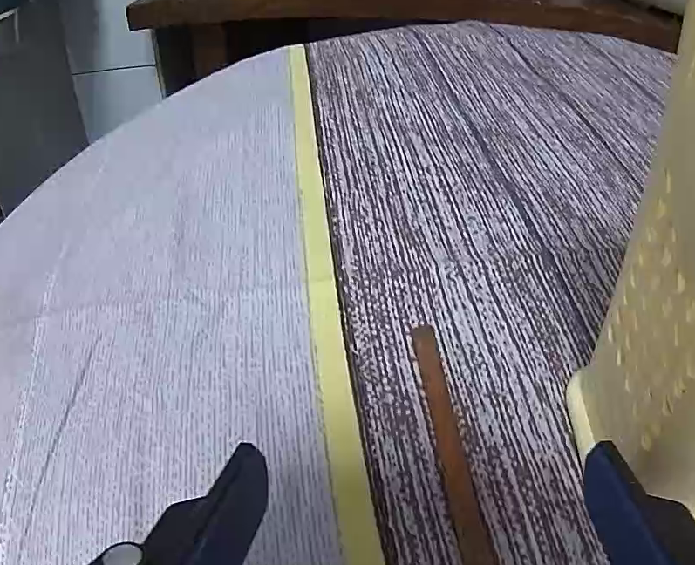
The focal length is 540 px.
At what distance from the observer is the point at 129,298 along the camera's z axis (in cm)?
20.3

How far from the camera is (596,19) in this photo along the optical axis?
0.523 m

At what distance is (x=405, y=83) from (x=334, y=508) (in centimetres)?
26.3

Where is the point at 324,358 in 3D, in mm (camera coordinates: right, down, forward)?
(-8, 25, 179)

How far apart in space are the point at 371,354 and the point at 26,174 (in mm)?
730

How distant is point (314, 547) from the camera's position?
0.436 feet

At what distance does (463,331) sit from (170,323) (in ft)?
0.352

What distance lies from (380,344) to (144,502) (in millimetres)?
94

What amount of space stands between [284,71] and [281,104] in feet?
0.169

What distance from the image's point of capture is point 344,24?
0.652 m

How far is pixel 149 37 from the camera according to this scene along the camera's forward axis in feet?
2.302

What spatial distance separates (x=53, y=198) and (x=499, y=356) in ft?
0.790

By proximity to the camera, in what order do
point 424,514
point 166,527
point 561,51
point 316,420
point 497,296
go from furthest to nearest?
point 561,51, point 497,296, point 316,420, point 424,514, point 166,527

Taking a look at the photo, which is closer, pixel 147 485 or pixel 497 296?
pixel 147 485

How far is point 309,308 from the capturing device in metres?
0.195

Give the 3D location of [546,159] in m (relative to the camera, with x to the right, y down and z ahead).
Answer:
(0.102, -0.065, 0.261)

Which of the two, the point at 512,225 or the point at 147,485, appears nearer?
the point at 147,485

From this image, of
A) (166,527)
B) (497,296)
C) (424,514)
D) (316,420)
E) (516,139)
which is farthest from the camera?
(516,139)

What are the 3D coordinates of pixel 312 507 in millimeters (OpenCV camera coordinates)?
(-11, 63, 142)

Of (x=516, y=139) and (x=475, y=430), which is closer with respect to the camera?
(x=475, y=430)

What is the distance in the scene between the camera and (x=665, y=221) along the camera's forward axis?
0.331ft

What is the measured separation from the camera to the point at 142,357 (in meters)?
0.182

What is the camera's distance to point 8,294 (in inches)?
8.28
